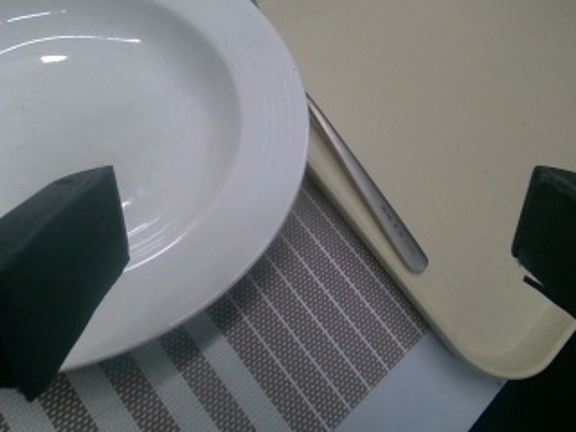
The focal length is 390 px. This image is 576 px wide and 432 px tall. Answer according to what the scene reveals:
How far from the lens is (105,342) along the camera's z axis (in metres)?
0.133

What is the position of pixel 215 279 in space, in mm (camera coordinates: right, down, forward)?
(-27, 24, 148)

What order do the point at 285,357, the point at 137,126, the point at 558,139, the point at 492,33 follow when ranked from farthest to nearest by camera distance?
the point at 492,33 > the point at 558,139 > the point at 137,126 > the point at 285,357

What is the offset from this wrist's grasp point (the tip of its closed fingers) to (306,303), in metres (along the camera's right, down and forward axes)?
(0.002, 0.045, 0.076)

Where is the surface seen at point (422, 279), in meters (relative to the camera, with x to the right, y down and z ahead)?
(0.069, 0.033, 0.199)

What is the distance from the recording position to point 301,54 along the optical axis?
0.783 ft

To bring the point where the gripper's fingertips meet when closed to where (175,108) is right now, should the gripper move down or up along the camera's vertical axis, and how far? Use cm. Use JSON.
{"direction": "up", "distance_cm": 5.0}

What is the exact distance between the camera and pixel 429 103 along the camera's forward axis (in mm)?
246

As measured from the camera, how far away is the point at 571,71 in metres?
0.293

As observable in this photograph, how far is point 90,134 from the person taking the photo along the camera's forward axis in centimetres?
18.7

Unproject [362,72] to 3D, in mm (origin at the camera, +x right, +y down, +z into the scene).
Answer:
(47, -90, 244)

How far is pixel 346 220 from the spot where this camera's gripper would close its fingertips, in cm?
9.7

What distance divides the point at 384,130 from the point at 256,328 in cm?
13.5

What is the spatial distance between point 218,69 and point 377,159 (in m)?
0.098

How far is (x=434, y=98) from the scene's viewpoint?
0.249 meters

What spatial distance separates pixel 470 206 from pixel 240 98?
0.143 m

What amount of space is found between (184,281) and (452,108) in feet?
0.657

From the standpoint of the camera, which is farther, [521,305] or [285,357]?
[521,305]

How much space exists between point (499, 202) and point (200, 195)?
0.173m

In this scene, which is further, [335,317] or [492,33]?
[492,33]

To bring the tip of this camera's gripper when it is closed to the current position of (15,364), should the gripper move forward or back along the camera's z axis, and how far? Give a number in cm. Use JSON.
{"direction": "back", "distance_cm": 4.9}

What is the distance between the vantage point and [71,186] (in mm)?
76

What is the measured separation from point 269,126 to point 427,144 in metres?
0.106

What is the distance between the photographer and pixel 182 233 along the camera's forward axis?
16.3 centimetres

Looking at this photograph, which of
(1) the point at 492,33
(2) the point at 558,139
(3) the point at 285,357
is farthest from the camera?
(1) the point at 492,33

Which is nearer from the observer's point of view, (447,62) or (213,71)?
(213,71)

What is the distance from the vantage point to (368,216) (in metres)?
0.207
